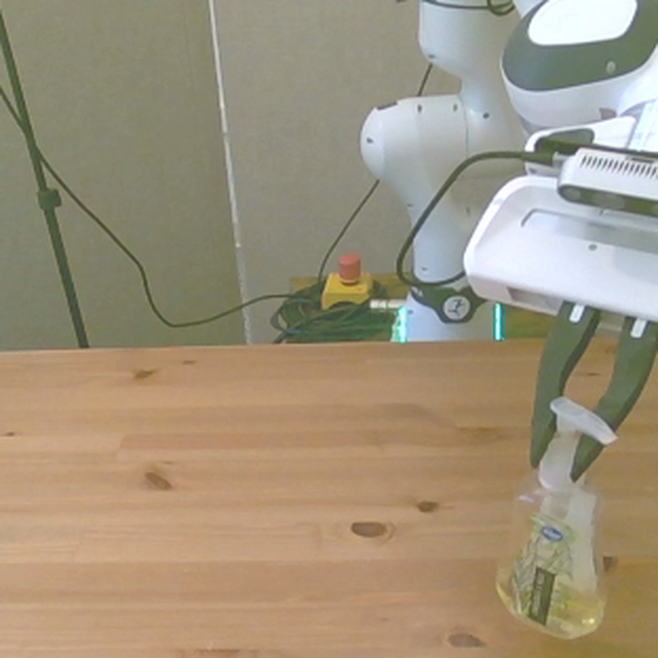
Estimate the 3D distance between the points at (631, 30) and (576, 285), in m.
0.162
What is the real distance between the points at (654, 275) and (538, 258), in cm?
6.9
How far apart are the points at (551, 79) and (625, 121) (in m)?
0.060
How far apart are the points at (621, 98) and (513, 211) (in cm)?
9.6
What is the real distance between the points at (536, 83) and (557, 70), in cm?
1.6
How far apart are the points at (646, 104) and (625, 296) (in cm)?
12.0
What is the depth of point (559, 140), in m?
0.519
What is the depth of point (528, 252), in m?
0.517
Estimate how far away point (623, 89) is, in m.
0.517
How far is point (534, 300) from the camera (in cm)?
53.6
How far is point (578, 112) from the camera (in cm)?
54.5
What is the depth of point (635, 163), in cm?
48.4
